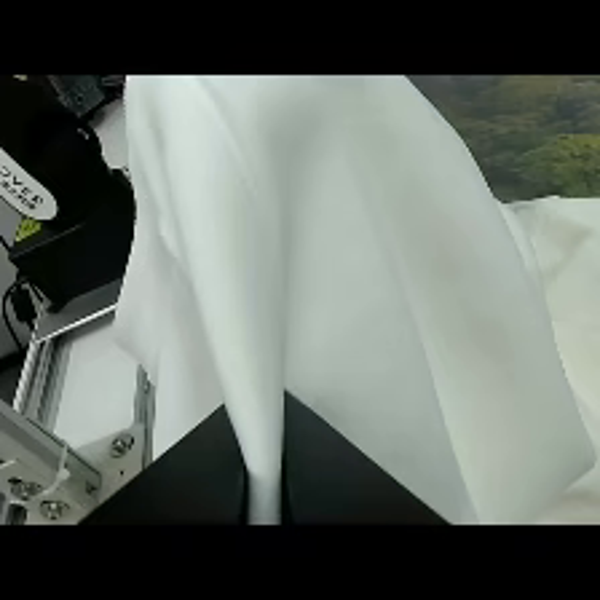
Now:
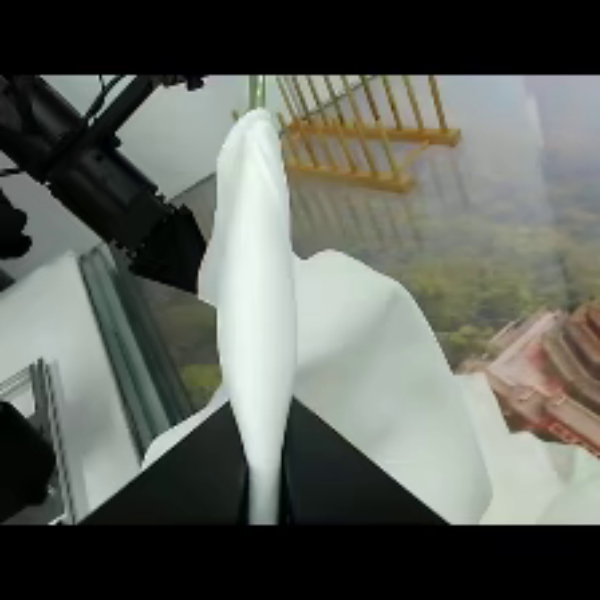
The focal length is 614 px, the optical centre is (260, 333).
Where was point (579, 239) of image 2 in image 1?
out of view
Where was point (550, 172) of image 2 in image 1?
out of view
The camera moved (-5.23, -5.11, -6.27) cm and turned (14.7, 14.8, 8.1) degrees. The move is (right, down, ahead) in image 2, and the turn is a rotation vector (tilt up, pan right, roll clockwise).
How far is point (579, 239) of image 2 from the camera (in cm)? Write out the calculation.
Same point in image 1: out of view, so can't triangulate
Depth ≈ 62.1 cm
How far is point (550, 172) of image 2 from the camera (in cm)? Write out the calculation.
Same point in image 1: out of view, so can't triangulate
Depth ≈ 72.7 cm
